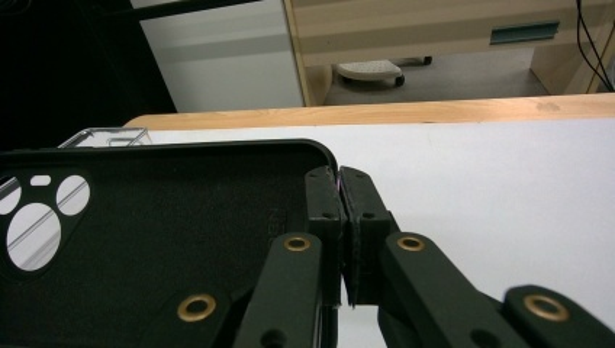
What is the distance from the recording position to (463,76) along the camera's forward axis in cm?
178.2

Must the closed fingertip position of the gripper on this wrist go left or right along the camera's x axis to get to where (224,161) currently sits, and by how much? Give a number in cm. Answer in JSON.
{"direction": "left", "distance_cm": 3.7}

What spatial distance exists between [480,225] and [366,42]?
1.252 meters

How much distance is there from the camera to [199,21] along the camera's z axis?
1.419m

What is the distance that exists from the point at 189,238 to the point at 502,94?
5.963ft

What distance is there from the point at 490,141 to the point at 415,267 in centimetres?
33.1

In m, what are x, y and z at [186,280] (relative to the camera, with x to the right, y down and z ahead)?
(-0.037, 0.033, 0.096)

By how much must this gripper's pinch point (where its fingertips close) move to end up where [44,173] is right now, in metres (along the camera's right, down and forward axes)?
(-0.119, -0.007, 0.019)

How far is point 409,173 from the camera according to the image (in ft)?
1.057

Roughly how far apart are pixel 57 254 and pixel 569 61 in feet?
5.793

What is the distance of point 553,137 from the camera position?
0.323 m

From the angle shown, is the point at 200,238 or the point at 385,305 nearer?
the point at 385,305

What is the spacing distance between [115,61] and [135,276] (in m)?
1.488

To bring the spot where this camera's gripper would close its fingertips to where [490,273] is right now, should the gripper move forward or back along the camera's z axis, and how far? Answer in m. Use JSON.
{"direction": "forward", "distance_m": 0.111}

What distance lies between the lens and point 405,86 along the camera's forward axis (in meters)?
1.828

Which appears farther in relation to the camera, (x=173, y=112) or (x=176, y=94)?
(x=176, y=94)

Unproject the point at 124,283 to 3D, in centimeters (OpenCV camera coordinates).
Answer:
(-5.9, 3.5, 10.1)

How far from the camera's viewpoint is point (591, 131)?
0.318 meters

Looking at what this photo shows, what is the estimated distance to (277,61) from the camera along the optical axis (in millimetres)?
1457

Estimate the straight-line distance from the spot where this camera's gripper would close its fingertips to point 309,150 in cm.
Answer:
2.0

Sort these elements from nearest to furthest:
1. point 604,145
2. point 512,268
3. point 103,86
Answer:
point 512,268
point 604,145
point 103,86

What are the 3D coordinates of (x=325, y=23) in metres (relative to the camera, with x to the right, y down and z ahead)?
(0.079, -0.634, 1.330)

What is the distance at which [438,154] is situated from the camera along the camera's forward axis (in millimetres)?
337

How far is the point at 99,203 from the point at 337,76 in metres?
2.064

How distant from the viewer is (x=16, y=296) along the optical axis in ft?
0.359

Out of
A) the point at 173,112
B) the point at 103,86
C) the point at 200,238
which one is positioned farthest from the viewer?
the point at 173,112

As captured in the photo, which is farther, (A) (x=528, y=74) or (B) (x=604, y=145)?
(A) (x=528, y=74)
